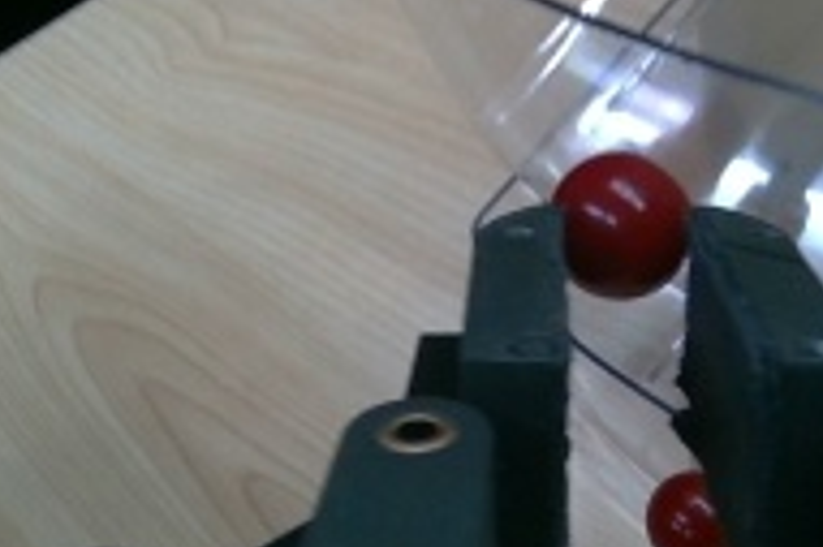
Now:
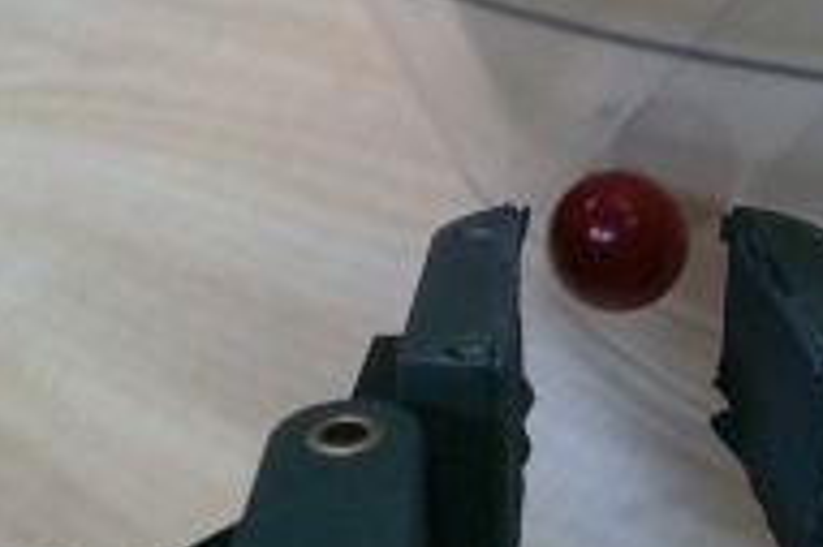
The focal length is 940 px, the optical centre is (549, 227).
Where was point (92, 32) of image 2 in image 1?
[327, 24]
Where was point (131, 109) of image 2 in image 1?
[371, 105]
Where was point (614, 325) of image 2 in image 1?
hidden
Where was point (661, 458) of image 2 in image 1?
out of view
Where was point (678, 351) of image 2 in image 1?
out of view
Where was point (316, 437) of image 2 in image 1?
on the gripper
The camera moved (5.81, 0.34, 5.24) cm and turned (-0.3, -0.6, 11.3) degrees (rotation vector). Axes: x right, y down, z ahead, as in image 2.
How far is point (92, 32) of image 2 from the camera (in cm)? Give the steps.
Same point in image 1: (327, 24)
Lens distortion: small
Without the rotation = (327, 24) rotated by (0.3, 0.6, -11.3) degrees = (301, 66)
Shift in x = 301 - 92 = 209 px
Pixels from centre = 301 - 549 = -248 px
Depth = (focal length × move right - pixels from centre × move ahead) / shift = (940 × 5.81 - (-248) × 5.24) / 209 = (5461.4 - (-1299.52)) / 209 = 6760.92 / 209 = 32.3 cm
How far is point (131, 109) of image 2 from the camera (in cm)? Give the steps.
Same point in image 1: (371, 105)
Lens distortion: small
Without the rotation = (371, 105) rotated by (0.3, 0.6, -11.3) degrees = (360, 137)
Shift in x = 360 - 131 = 229 px
Pixels from centre = 360 - 549 = -189 px
Depth = (focal length × move right - pixels from centre × move ahead) / shift = (940 × 5.81 - (-189) × 5.24) / 229 = (5461.4 - (-990.36)) / 229 = 6451.76 / 229 = 28.2 cm
